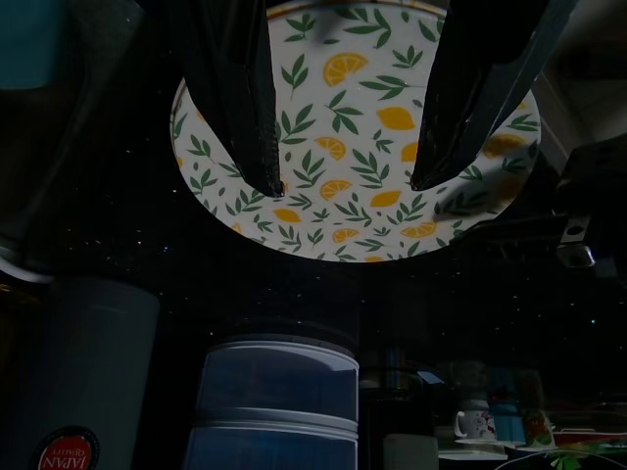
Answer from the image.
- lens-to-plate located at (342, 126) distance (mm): 206
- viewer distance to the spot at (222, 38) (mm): 66
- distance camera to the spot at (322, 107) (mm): 192
